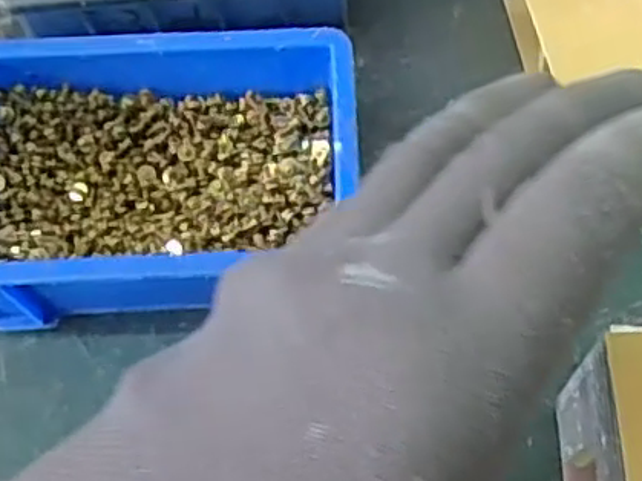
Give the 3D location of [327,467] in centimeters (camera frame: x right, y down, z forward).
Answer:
(0.1, 3.5, 13.1)

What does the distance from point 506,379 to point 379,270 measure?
1.23 inches

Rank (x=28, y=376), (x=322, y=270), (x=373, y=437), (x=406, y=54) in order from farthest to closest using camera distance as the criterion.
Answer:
1. (x=406, y=54)
2. (x=28, y=376)
3. (x=322, y=270)
4. (x=373, y=437)

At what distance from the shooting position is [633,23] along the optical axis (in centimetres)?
34.5

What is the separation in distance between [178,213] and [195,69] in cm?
5.5

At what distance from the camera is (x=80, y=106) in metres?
0.337

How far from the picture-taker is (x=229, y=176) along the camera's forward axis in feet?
1.071

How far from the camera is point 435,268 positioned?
6.03 inches

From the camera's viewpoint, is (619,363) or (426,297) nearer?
(426,297)

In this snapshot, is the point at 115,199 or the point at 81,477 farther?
the point at 115,199

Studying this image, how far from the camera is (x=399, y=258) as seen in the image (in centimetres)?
15.8

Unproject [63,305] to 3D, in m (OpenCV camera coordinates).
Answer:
(-0.096, 0.025, 0.328)

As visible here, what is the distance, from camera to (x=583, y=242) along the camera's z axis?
0.149 meters

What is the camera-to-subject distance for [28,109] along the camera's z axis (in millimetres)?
333

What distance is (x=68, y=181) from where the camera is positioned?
331mm

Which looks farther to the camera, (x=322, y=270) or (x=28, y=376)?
(x=28, y=376)

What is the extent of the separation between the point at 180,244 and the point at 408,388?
0.607ft

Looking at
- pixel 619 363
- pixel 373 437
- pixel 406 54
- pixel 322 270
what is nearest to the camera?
pixel 373 437

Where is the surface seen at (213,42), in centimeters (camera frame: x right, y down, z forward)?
(-3.9, -7.3, 31.9)

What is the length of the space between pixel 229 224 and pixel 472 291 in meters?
0.176

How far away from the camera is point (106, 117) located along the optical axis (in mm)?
339

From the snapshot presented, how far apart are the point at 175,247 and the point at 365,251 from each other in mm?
156

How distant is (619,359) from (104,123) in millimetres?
214
